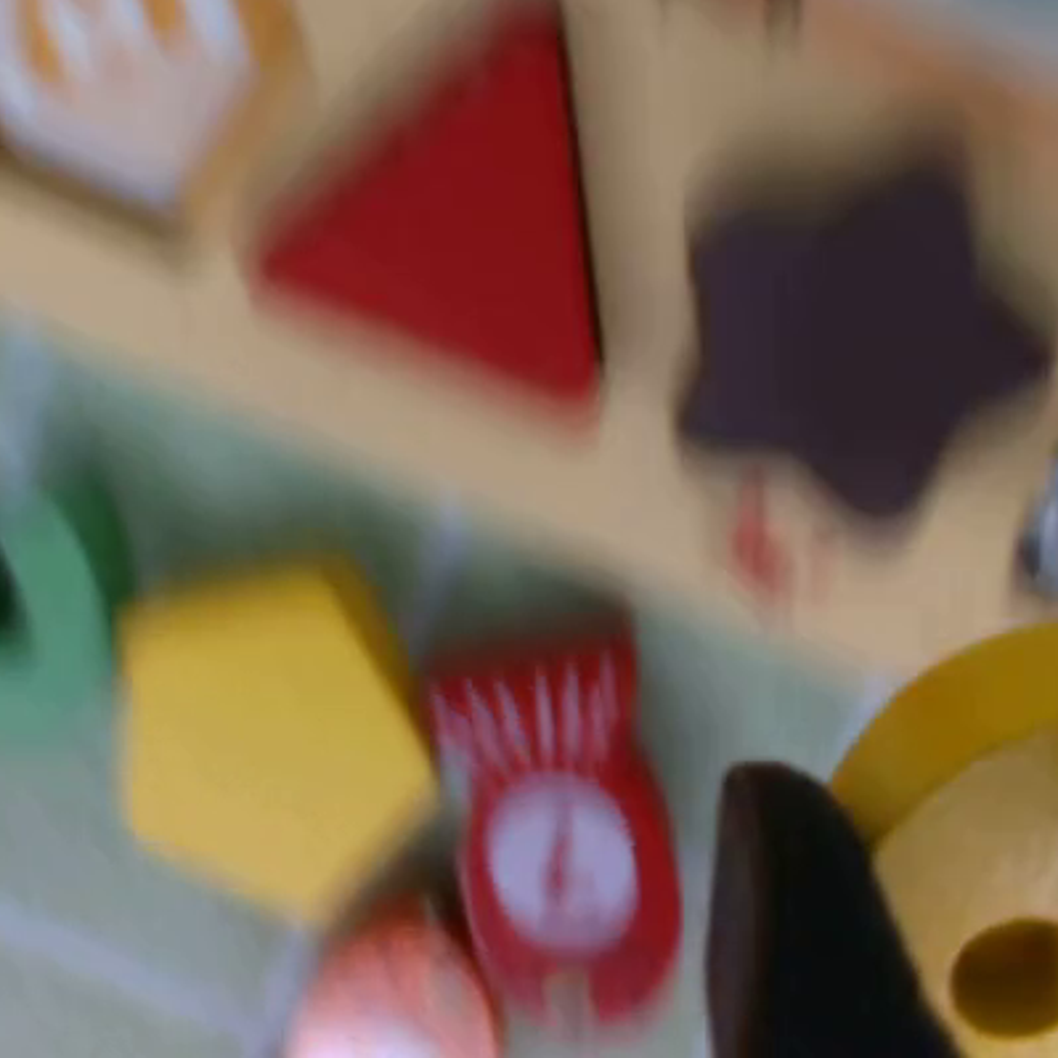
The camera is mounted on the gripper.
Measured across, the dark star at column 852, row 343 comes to 3.3 cm.
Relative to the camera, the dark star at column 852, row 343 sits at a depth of 16.0 cm.
